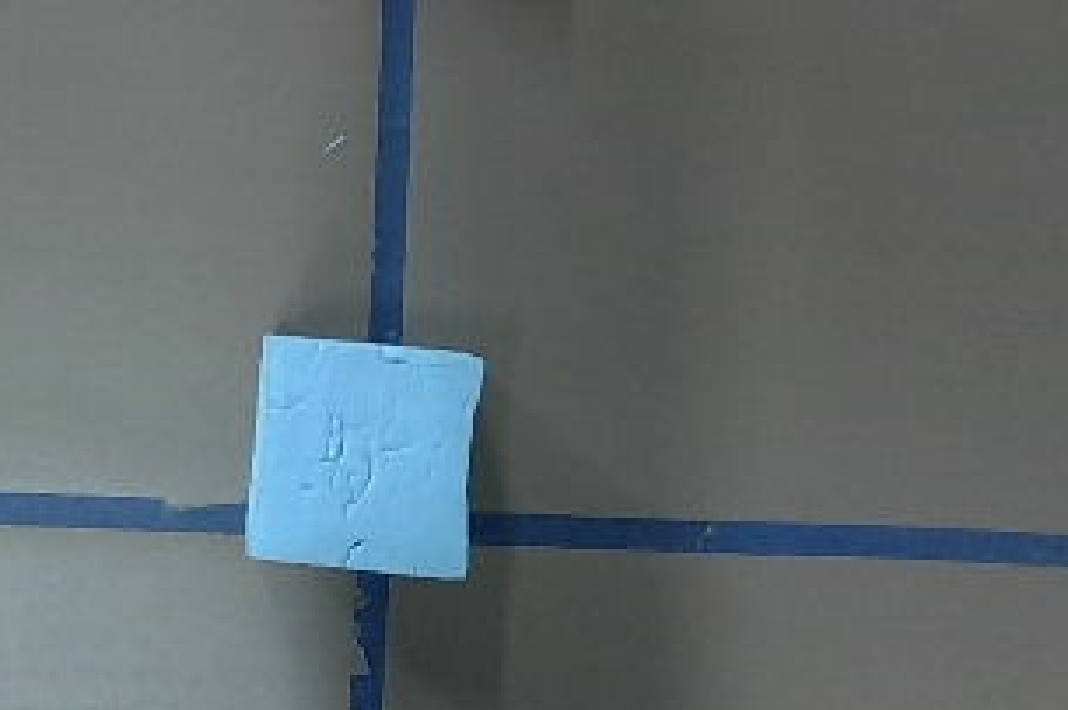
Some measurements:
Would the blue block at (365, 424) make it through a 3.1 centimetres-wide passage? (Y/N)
N.
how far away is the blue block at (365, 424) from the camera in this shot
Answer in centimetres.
Estimated at 42.8 centimetres.
